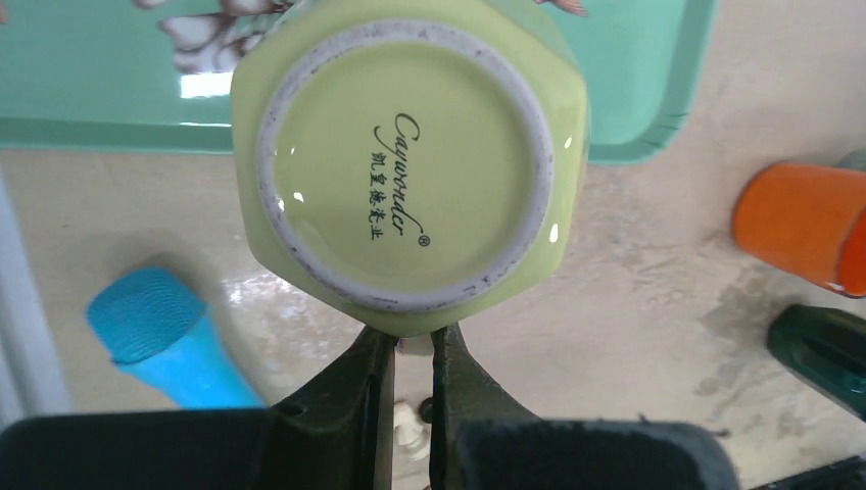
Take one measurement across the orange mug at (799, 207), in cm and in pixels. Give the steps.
Actual size: about 8.9 cm
Opposite edges: (799, 163), (799, 275)
Apparent size = 275 - 163 = 112 px
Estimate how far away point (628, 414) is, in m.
0.418
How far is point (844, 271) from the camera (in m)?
0.302
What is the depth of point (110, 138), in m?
0.205
